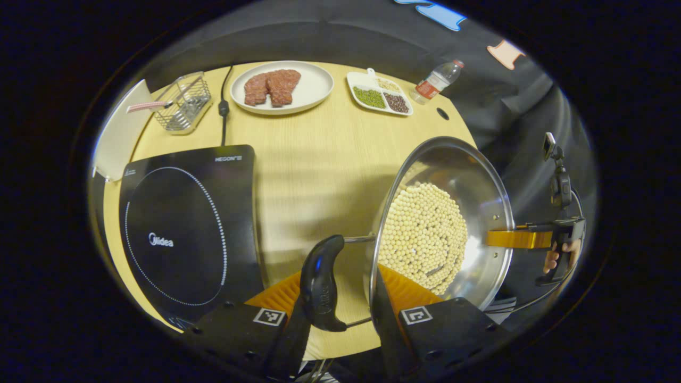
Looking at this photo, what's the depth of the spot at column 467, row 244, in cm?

20.5 centimetres.

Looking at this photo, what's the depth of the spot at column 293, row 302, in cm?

7.8 centimetres.

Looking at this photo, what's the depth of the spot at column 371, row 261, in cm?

9.8 centimetres.

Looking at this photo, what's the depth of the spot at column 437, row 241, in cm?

19.1 centimetres.

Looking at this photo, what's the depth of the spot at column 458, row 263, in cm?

19.3 centimetres.

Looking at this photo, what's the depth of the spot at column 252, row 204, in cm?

16.3 centimetres.

